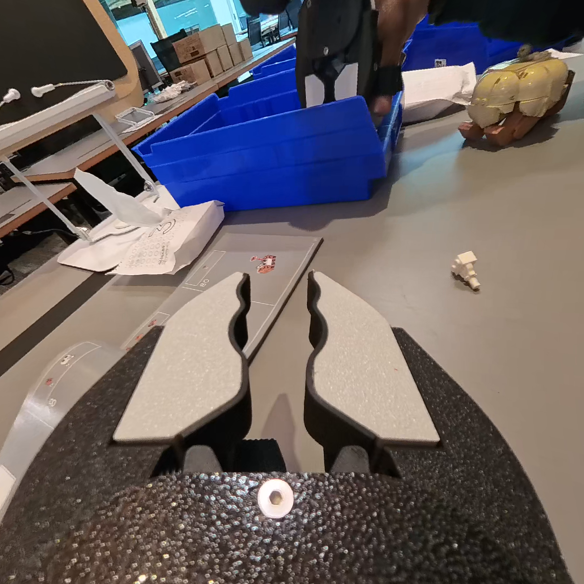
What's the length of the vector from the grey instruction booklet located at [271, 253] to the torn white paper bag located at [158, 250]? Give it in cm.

13.5 cm

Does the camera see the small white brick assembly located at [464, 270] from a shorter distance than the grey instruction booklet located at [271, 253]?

yes

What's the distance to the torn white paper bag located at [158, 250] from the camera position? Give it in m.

0.329 m

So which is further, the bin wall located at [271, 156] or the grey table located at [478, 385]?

the bin wall

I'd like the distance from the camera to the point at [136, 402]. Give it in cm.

6.7 cm

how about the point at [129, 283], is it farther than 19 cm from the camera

yes

